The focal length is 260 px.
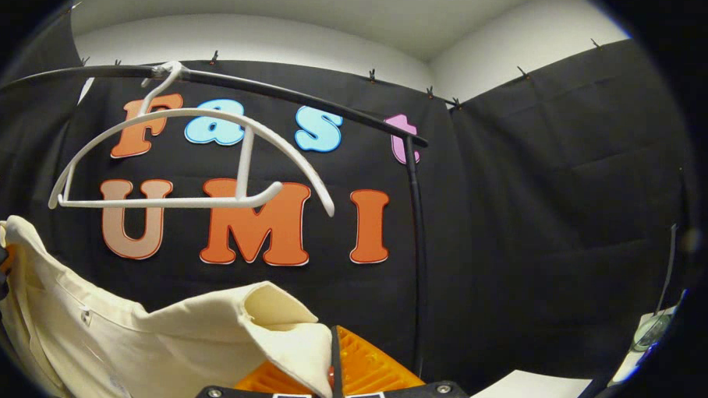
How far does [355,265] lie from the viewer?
87.2cm

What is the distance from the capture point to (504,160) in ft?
3.613

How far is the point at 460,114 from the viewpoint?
139.0cm

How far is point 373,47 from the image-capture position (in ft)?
7.252

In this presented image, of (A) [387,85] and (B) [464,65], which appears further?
(B) [464,65]

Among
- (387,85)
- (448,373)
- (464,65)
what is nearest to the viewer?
(448,373)

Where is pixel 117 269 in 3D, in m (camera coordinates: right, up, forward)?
(-0.811, -0.270, 0.533)

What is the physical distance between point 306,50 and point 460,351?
2687mm

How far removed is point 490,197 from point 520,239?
11.72 inches

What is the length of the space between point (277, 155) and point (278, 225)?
0.307 meters

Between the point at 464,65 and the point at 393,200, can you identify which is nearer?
the point at 393,200

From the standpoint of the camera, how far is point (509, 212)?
3.367 feet

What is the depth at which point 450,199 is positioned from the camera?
3.901ft

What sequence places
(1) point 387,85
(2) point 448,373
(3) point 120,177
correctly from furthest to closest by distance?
1. (1) point 387,85
2. (2) point 448,373
3. (3) point 120,177

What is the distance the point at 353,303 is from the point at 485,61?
2.607m

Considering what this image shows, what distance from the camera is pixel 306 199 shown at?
89.3 cm

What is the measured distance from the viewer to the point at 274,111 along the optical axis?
36.78 inches

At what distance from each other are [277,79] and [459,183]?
3.529 feet

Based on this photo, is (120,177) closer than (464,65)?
Yes

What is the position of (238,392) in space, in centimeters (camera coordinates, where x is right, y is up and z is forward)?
(-4.0, -8.2, 5.8)

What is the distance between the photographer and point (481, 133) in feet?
4.101

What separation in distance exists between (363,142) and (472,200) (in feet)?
2.188

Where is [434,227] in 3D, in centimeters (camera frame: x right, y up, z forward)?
(37.2, -14.4, 109.3)
